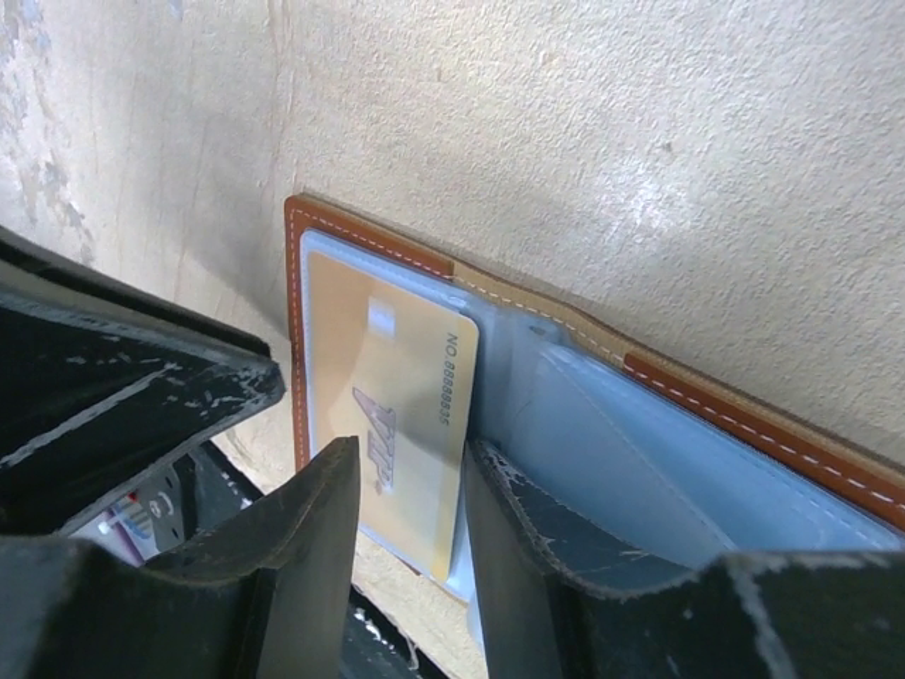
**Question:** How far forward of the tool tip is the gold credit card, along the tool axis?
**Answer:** 0.7 inches.

